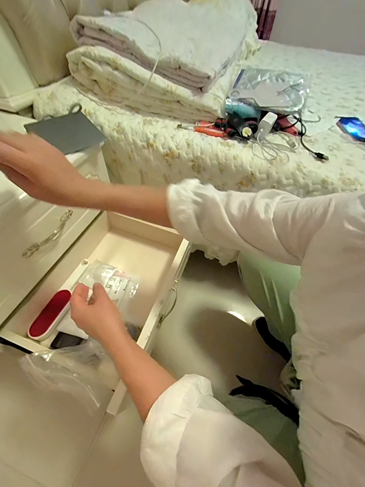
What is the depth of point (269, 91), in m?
0.532
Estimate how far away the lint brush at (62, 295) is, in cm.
54.3
